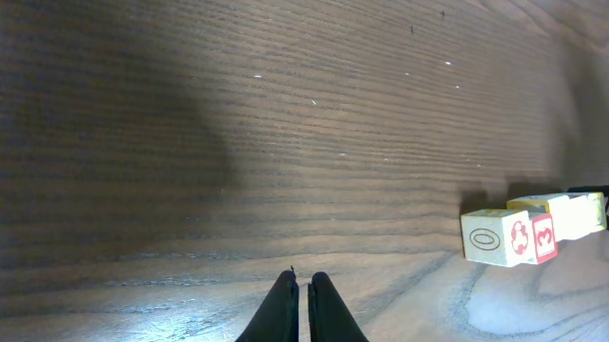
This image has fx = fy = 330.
Q: Is the spot at (449, 294) further away from the camera than the spot at (526, 124)? Return a boolean.
A: false
Q: What's the depth of the spot at (434, 314) in this frame? Measure in cm.
A: 20.1
Q: Given the spot at (328, 188) and the spot at (148, 225), return the one farther from the camera.
A: spot at (328, 188)
Q: From the camera's viewpoint, is the spot at (350, 291) closer in than the spot at (231, 317)? Return a boolean.
A: false
Q: In three-dimensional space, how far apart are the spot at (328, 188) and the spot at (231, 317)? Measure in cm.
A: 7.5
